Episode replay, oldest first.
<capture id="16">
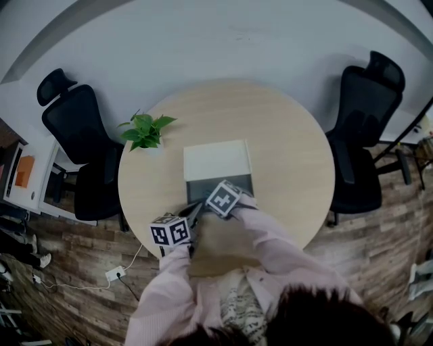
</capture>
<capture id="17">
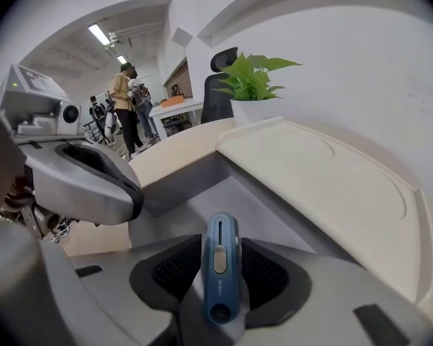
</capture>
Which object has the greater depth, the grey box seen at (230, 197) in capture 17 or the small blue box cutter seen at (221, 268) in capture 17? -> grey box
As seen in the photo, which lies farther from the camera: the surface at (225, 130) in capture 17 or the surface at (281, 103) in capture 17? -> surface at (281, 103) in capture 17
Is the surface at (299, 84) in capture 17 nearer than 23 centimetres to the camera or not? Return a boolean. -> false
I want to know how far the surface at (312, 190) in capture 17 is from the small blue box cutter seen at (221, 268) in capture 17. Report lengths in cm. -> 10.5
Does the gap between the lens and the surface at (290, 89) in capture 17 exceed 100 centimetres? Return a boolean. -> false
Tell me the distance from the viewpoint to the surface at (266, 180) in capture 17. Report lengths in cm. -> 10.5
